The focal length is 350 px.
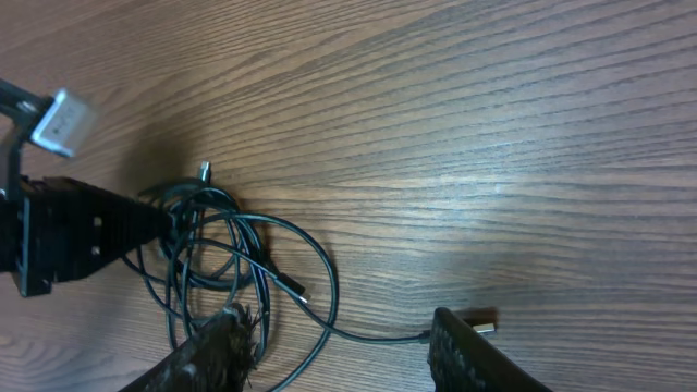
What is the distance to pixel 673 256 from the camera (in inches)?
7.70

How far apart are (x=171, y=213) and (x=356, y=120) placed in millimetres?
188

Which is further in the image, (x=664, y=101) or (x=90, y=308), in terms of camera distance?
(x=90, y=308)

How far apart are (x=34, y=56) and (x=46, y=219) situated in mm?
365

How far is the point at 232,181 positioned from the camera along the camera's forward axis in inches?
12.39

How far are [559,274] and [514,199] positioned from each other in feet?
0.173

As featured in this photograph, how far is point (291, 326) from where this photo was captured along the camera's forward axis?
28.6 cm

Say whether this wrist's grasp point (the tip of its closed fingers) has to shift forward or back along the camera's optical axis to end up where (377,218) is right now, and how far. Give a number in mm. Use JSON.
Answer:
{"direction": "forward", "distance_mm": 167}

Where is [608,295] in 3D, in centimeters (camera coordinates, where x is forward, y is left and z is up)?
(20.6, -15.5, -6.0)

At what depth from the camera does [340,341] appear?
269mm

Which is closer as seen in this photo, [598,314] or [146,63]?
[598,314]

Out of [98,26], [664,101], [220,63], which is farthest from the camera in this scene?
[98,26]

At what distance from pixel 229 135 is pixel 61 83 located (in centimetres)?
26.8

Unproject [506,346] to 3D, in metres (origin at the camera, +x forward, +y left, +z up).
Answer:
(0.226, -0.104, -0.098)

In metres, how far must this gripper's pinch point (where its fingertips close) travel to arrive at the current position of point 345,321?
0.184

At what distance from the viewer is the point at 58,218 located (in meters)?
0.221

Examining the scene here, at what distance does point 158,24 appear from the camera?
360 mm

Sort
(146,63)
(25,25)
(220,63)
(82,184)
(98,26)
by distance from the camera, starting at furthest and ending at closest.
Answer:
(25,25) → (98,26) → (146,63) → (220,63) → (82,184)

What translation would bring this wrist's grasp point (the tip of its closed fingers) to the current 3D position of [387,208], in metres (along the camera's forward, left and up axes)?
(0.165, -0.031, 0.025)

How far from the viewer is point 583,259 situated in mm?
212

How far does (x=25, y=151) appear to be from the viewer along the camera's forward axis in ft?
1.445

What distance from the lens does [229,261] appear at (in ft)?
1.013

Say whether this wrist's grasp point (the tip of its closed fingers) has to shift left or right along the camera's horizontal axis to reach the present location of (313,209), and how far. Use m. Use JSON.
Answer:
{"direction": "left", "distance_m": 0.026}

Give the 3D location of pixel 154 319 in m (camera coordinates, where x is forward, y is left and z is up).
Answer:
(0.345, 0.188, -0.123)

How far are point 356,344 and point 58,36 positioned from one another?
0.497 m

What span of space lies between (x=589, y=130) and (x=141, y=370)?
43.5 cm

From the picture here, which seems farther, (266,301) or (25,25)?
(25,25)
